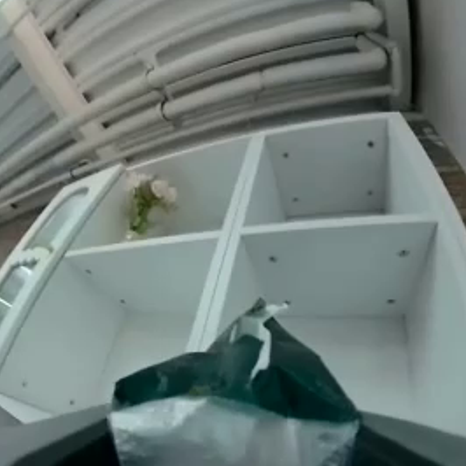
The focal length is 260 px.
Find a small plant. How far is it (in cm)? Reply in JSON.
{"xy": [151, 191], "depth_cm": 67.2}
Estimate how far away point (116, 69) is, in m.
1.466
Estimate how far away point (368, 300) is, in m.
0.446
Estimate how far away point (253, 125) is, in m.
1.304
